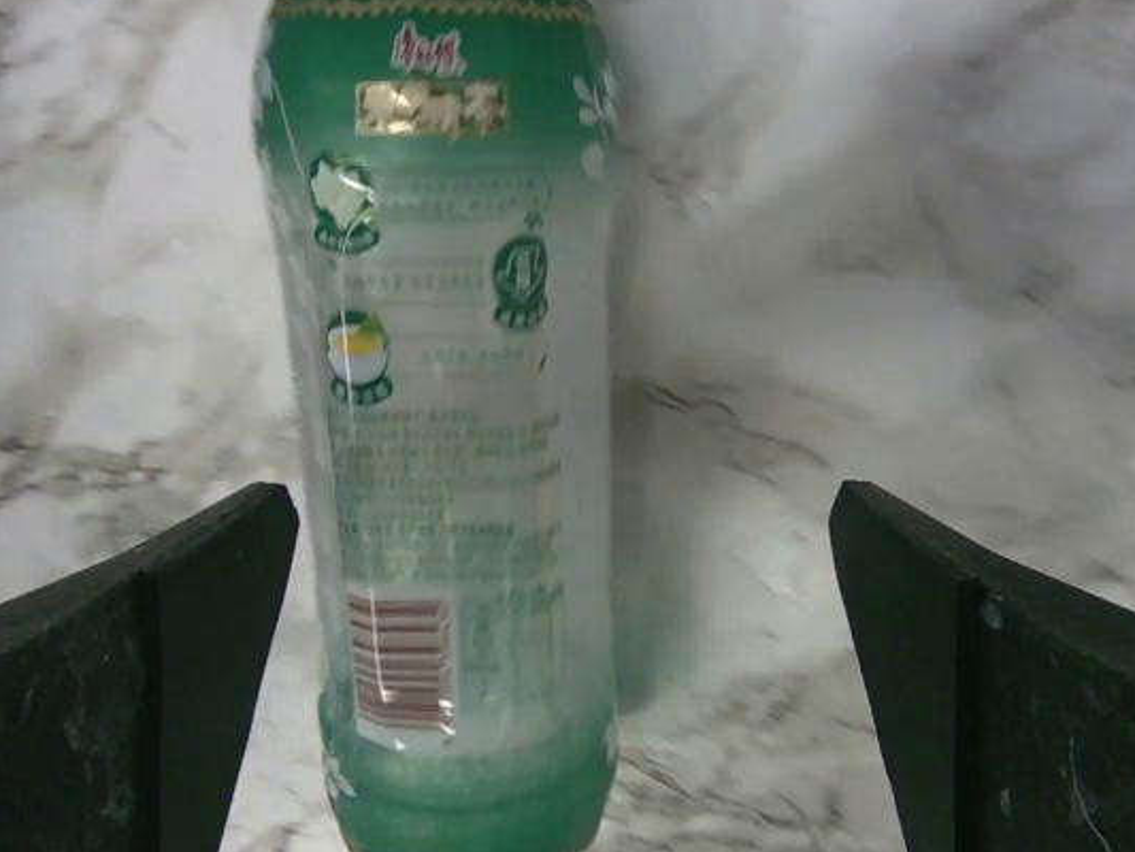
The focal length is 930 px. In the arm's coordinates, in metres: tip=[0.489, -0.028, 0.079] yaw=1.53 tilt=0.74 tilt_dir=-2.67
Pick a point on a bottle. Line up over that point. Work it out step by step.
Bottle: at (437, 90)
Going straight down, the gripper lands at: (611, 458)
Error right in the picture ≈ -0.017 m
Error up in the picture ≈ 0.063 m
Picture right, in the arm's axes = (cos(yaw), sin(yaw)) = (cos(1.53), sin(1.53)) = (0.041, 0.999)
Picture up, in the arm's axes = (-sin(yaw), cos(yaw)) = (-0.999, 0.041)
Move = error right · picture right + error up · picture up = -0.017 · (0.041, 0.999) + 0.063 · (-0.999, 0.041) = (-0.064, -0.014) m
New position = tip + move = (0.489, -0.028) + (-0.064, -0.014) = (0.425, -0.042) m
Distance to move = √((-0.064)² + (-0.014)²) = 0.066 m
Lined up before moving (within 0.02 m)? 0.066 ≥ 0.02, so no
